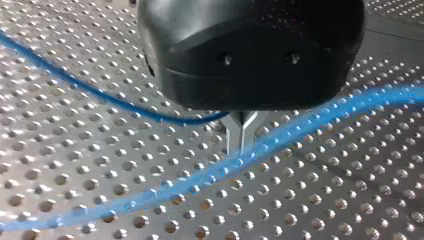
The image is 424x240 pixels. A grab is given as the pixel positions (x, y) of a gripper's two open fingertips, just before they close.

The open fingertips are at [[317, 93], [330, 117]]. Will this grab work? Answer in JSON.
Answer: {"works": false, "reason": "slips"}

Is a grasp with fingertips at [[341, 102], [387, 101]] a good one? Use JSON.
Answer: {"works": false, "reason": "too_narrow"}

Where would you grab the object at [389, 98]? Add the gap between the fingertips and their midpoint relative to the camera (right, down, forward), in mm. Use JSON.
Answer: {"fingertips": [[348, 84], [383, 121]], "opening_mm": 53, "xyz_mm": [152, -25, 307]}

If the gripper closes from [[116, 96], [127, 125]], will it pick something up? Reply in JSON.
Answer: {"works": true}

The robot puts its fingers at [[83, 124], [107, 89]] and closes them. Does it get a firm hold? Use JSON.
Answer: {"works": true}

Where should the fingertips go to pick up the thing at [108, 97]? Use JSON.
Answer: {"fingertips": [[98, 124], [119, 94]]}

